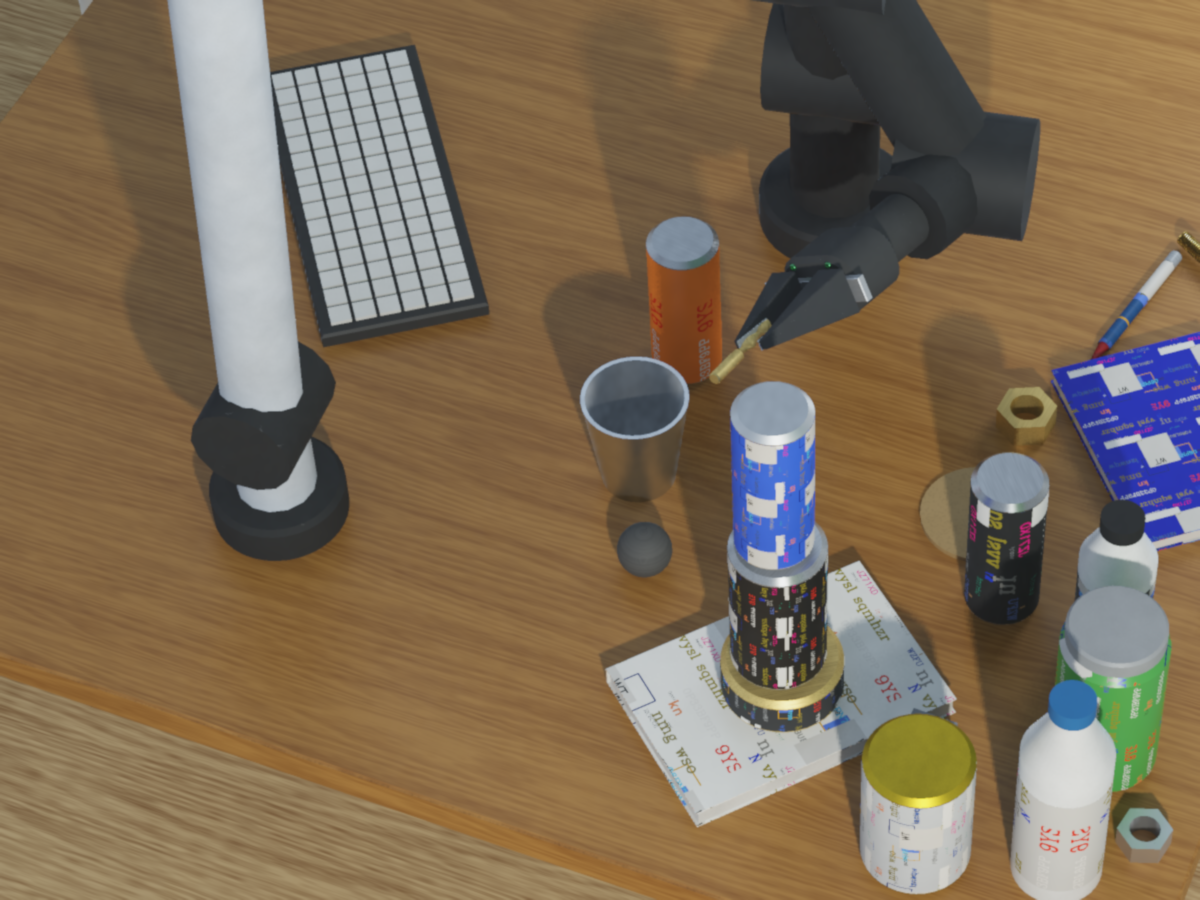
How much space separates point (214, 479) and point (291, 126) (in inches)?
15.09

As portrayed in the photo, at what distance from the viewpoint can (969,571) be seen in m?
2.37

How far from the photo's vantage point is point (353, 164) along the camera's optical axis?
2699 mm

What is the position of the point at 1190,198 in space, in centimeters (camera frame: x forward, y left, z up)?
(265.7, -46.1, 19.6)

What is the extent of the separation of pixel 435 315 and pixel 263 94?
47.5cm

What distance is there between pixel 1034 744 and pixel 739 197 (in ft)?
2.21

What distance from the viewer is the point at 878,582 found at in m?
2.43

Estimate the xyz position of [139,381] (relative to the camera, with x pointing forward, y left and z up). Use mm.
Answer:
(2583, 350, 52)

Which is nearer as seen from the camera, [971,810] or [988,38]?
[971,810]

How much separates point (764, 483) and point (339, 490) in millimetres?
429

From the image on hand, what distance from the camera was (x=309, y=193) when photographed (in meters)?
2.68

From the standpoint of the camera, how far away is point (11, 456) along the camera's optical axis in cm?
254.1

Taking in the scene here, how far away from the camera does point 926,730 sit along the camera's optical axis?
86.96 inches

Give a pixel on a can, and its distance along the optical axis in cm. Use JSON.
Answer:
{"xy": [917, 803], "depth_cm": 217.5}

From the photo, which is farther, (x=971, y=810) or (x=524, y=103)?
(x=524, y=103)

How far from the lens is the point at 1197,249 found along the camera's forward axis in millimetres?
2602

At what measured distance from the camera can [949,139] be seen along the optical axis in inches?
95.15
